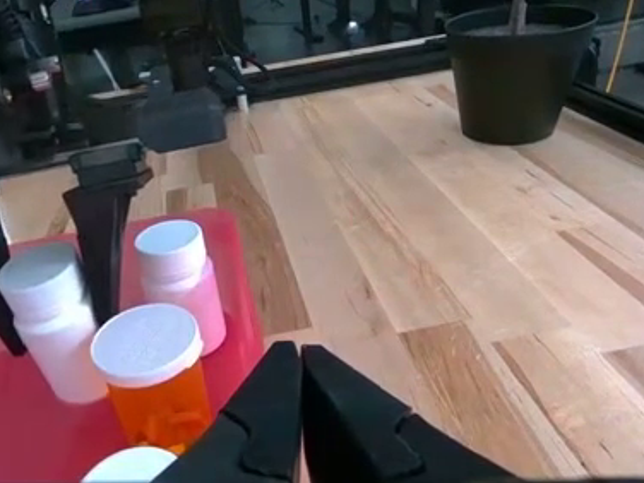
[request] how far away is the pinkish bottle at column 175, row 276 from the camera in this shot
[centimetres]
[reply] 28.2 centimetres
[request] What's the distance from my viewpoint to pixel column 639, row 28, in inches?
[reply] 147.0 inches
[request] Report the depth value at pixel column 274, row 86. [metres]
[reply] 0.743 metres
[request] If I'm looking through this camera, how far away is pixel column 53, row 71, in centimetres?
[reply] 20.6 centimetres
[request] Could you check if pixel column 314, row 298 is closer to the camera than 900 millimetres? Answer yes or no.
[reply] yes
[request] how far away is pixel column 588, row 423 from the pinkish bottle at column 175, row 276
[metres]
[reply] 0.207 metres
